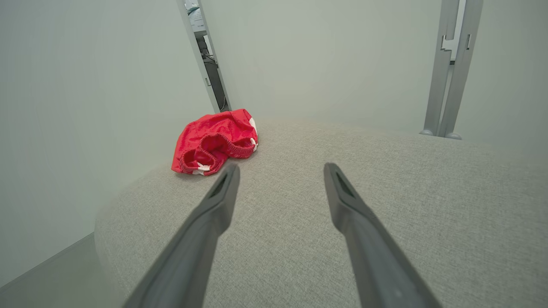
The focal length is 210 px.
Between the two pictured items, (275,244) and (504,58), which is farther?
(504,58)

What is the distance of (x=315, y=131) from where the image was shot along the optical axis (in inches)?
18.79

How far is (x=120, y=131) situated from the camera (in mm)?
789

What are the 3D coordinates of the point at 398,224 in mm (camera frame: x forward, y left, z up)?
(226, -135, -78)

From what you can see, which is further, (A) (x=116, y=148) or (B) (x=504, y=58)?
(A) (x=116, y=148)

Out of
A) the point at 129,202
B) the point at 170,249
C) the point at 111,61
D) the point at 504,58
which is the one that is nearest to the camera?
the point at 170,249

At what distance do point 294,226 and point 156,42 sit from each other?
0.894 meters

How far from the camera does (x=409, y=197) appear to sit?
0.836 feet

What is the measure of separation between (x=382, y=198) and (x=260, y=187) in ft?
0.559

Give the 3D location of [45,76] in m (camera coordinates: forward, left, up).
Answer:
(0.618, 0.706, 0.237)

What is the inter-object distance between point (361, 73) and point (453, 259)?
64.6 cm

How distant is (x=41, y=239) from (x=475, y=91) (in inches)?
55.83

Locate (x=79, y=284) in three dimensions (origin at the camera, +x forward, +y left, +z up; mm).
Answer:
(657, 636, -431)

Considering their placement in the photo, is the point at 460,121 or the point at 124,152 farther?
the point at 124,152

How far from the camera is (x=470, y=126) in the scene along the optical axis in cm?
56.9

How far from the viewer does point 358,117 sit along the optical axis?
0.785 metres

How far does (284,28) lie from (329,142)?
61.7 centimetres

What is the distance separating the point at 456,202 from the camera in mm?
234

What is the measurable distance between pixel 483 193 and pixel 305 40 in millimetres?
726

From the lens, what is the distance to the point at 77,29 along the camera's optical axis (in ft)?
2.106

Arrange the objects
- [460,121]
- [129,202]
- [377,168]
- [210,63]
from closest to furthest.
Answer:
[377,168] → [129,202] → [460,121] → [210,63]

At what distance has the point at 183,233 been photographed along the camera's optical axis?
6.9cm

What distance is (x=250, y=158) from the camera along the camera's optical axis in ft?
1.387
